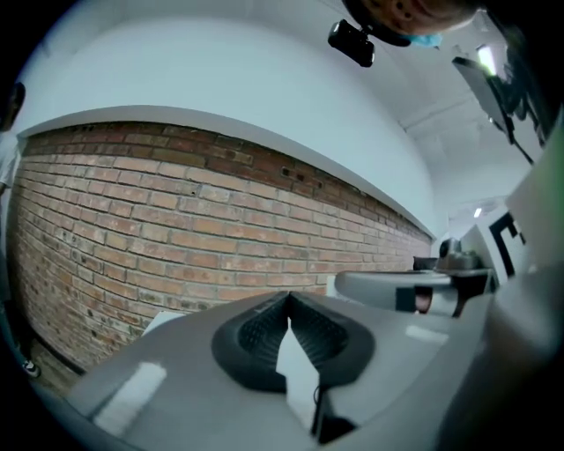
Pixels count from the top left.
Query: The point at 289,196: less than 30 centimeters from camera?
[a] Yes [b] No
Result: [b]
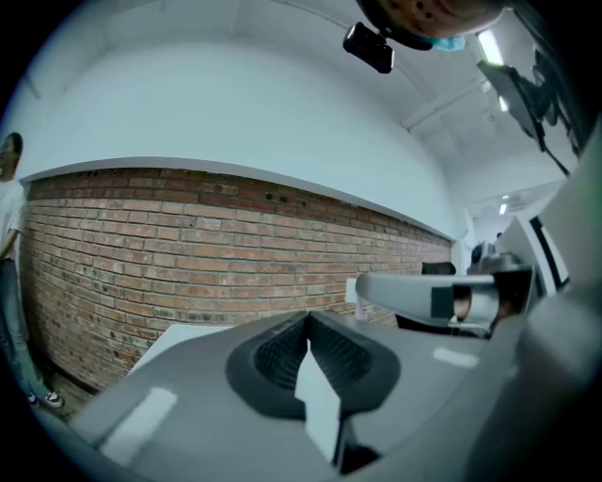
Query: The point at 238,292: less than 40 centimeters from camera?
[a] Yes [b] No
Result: [b]
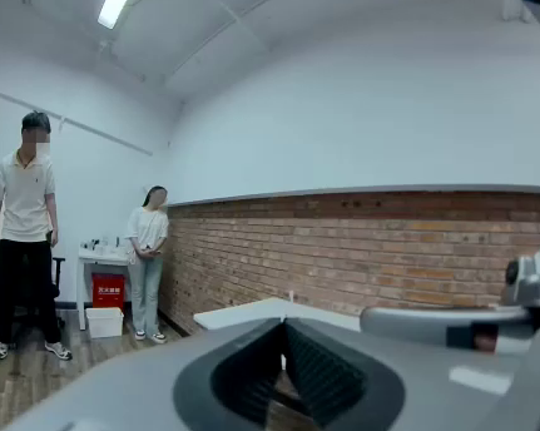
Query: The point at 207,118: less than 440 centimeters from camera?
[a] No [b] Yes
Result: [b]
